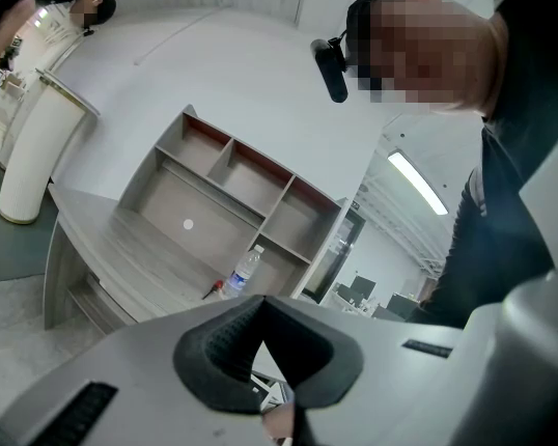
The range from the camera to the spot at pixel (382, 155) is 1.74 m.
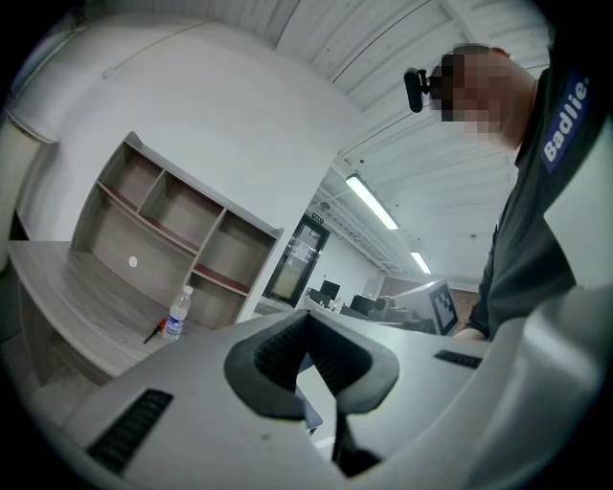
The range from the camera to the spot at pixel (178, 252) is 0.51 m.
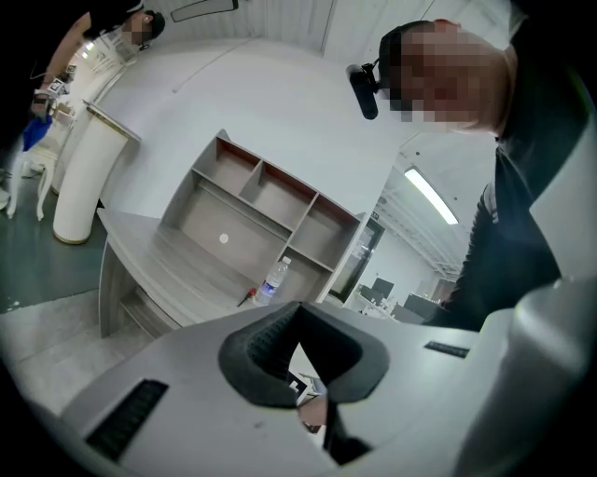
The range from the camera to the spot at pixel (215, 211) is 0.68 m.
